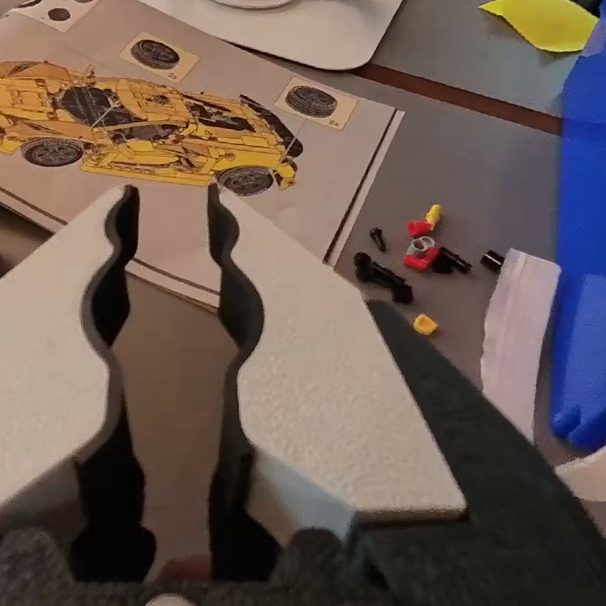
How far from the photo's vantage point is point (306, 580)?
6.1cm

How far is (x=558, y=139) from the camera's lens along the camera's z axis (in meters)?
0.363

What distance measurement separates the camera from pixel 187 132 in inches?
11.70

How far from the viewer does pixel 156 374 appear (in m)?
0.215

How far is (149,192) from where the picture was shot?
26.6cm
